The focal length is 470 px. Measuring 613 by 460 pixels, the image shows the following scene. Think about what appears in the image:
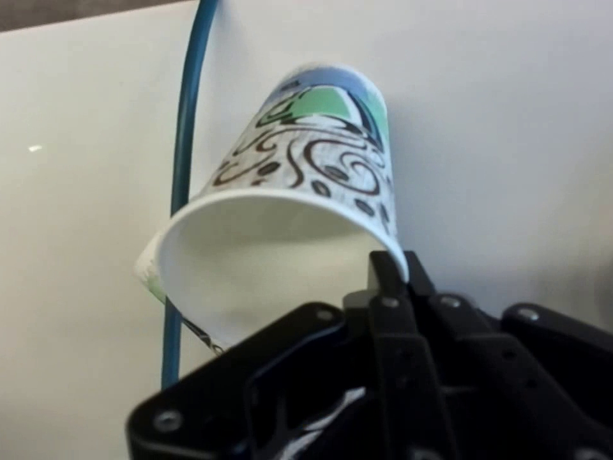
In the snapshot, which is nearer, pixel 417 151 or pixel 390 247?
pixel 390 247

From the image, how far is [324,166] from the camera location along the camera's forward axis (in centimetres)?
15.3

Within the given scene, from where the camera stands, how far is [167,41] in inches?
10.08

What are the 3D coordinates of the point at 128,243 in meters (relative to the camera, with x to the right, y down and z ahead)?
(-0.117, 0.009, 0.306)

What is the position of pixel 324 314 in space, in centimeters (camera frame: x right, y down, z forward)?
(0.4, 2.2, 11.9)

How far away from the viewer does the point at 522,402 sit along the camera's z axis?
83mm

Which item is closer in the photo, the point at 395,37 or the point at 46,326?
the point at 395,37

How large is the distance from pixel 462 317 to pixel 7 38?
27.8 cm

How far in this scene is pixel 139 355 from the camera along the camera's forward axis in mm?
343

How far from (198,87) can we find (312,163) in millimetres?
141

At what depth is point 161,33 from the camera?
25.5 cm

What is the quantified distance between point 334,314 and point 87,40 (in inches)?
8.85

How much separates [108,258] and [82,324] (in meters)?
0.060

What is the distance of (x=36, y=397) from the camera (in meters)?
0.361

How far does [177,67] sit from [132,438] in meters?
0.225

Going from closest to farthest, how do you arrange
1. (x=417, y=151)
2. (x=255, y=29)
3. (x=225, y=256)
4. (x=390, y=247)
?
(x=390, y=247), (x=225, y=256), (x=255, y=29), (x=417, y=151)

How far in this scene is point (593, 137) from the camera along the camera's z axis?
27.1 cm

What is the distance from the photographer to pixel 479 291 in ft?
1.028

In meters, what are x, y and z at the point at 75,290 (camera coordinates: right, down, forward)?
(-0.159, 0.041, 0.321)

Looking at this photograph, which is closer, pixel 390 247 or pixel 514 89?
pixel 390 247

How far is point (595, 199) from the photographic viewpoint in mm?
286

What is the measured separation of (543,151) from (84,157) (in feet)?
0.896

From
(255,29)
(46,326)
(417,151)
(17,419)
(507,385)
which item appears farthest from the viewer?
(17,419)
